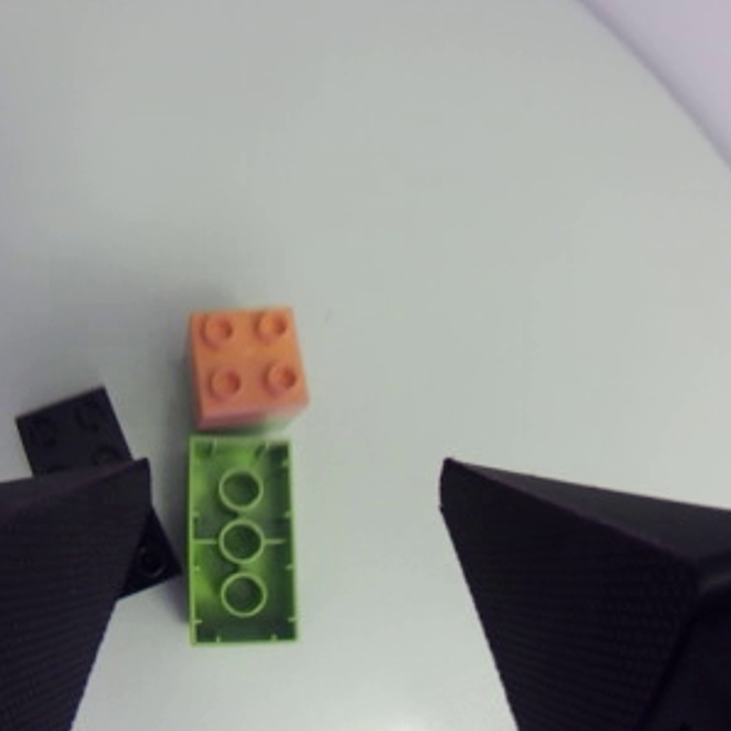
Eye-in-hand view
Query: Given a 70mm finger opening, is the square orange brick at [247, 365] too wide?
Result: no
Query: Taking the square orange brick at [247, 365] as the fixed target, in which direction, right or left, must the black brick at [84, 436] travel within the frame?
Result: right
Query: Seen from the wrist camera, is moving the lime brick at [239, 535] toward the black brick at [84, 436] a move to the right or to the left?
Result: left
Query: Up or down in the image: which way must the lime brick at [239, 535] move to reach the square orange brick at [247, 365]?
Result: up
